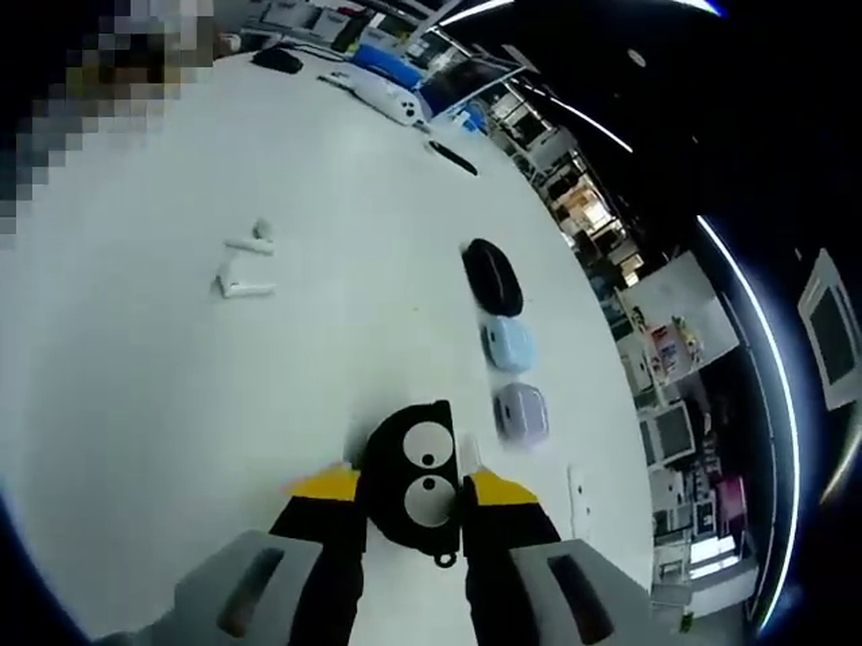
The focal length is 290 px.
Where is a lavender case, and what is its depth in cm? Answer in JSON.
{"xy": [521, 411], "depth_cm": 19.7}
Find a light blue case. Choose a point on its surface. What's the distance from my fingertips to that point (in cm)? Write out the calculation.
Where the fingertips would meet: at (444, 456), depth ≈ 12.8 cm
Light blue case: at (508, 346), depth ≈ 22.4 cm
Forward = object depth − fingertip depth = 22.4 − 12.8 = 9.6 cm
Right of the fingertips ≈ 6.0 cm
Down from the fingertips ≈ -5.0 cm
Straight-line distance = √(forward² + right² + down²) = √(9.6² + 6.0² + (-5.0)²) = 12.4 cm
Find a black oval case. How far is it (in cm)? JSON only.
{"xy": [492, 276], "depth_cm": 25.9}
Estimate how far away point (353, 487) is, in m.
0.086
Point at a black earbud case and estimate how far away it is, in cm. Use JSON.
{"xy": [424, 464], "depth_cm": 10.6}
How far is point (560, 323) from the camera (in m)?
0.407
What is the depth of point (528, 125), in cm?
423.6
